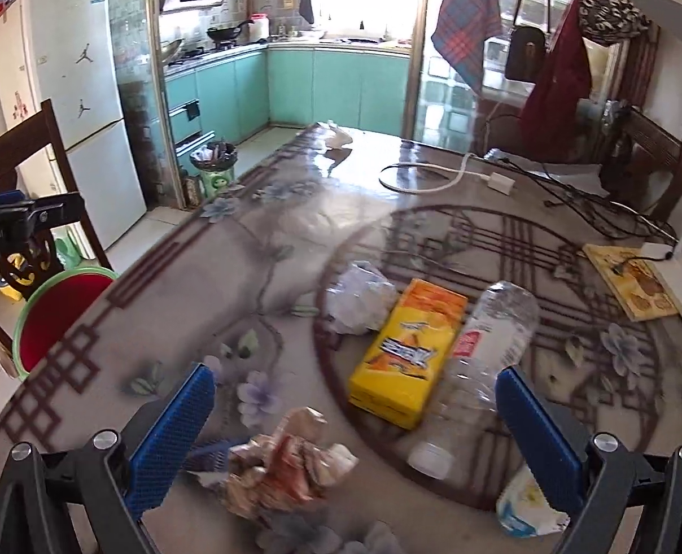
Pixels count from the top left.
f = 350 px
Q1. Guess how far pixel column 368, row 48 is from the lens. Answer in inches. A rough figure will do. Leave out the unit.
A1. 86

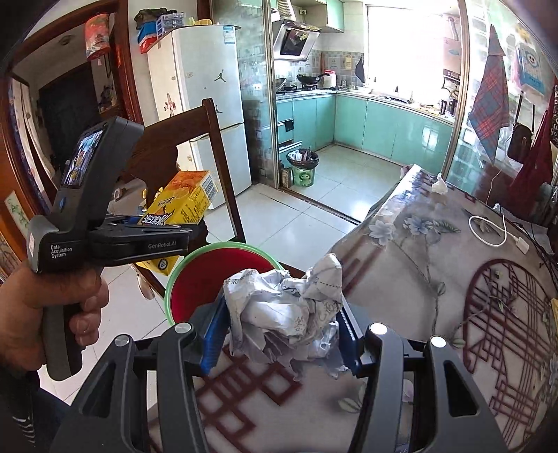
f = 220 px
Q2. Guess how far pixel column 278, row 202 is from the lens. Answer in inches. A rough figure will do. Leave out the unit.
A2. 69

